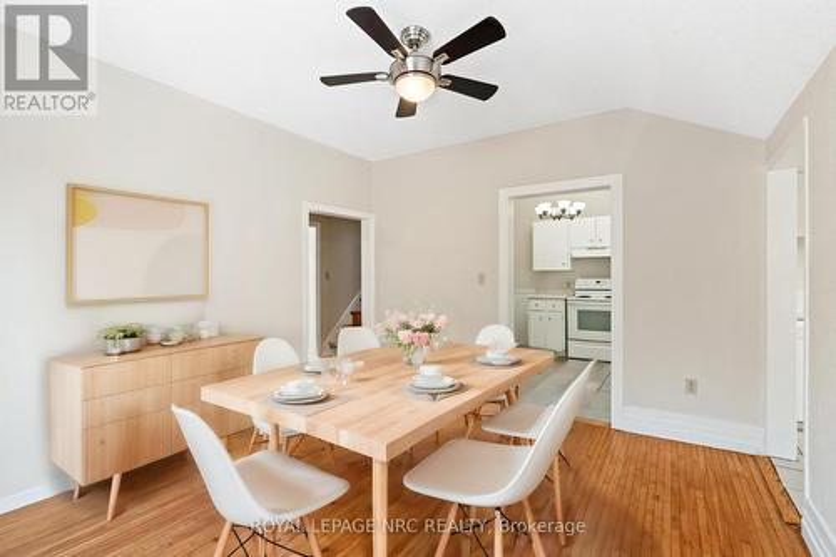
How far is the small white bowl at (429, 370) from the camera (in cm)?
190.8
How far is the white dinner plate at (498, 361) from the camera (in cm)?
226.0
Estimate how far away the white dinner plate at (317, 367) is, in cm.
212.0
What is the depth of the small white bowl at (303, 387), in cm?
168.5
